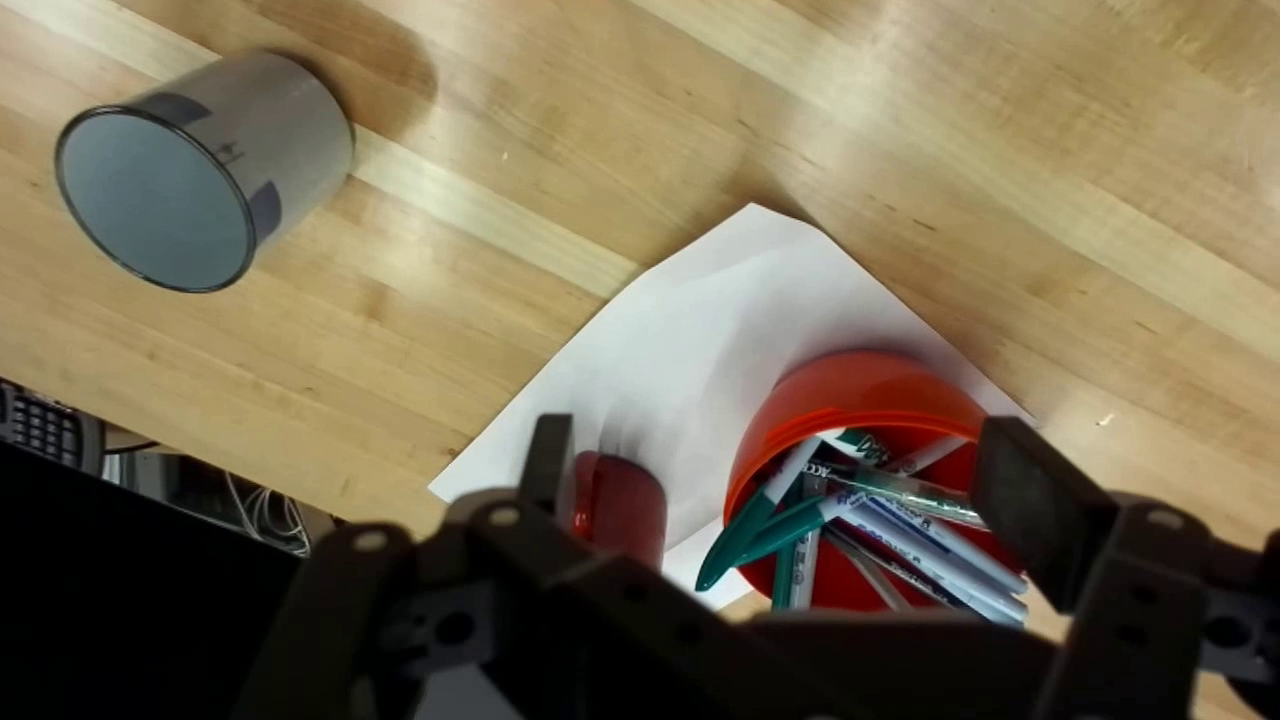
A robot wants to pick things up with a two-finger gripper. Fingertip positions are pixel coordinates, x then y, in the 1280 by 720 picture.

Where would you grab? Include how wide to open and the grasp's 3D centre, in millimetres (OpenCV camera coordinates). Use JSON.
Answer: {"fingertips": [[109, 69], [285, 267]], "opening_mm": 90, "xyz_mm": [-172, -73, 288]}

